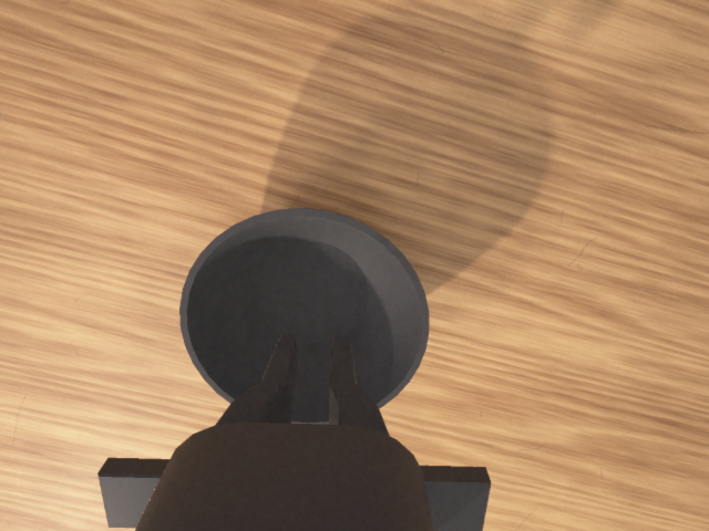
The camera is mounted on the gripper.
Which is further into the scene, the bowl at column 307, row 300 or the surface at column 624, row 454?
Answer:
surface at column 624, row 454
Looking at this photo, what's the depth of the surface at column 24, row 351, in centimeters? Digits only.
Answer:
24.5
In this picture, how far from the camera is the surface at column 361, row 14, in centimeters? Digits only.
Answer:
18.5
